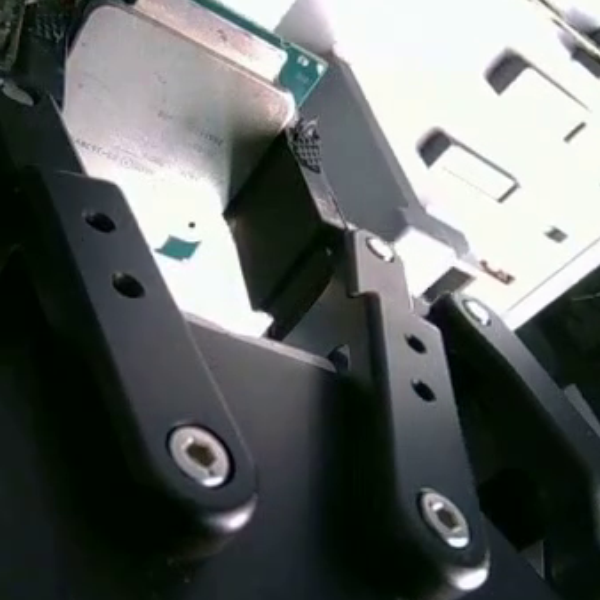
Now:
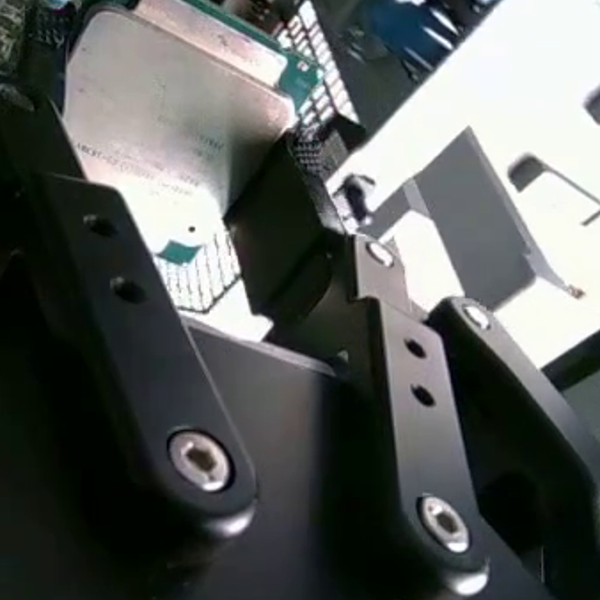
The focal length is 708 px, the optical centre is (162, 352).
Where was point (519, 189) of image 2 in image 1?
[427, 163]
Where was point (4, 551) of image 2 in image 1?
on the gripper
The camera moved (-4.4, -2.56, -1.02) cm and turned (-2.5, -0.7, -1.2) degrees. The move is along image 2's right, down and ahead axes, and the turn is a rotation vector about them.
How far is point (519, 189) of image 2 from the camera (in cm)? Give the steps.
In image 1: (427, 163)
Lens distortion: small
With the camera's turn undone = (427, 163) rotated by (2.5, 0.7, 1.2) degrees = (445, 134)
Disparity in x = 445 - 519 = -74 px
Pixels from centre = 445 - 162 = 283 px
Depth = (focal length * move right - pixels from centre * move ahead) / disparity = (708 * (-4.4) - 283 * (-1.02)) / (-74) = (-3115.2 - (-288.66)) / (-74) = -2826.54 / (-74) = 38.2 cm
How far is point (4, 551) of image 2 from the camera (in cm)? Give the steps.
In image 1: it moves with the camera, so can't triangulate
Depth by eye: about 6.4 cm
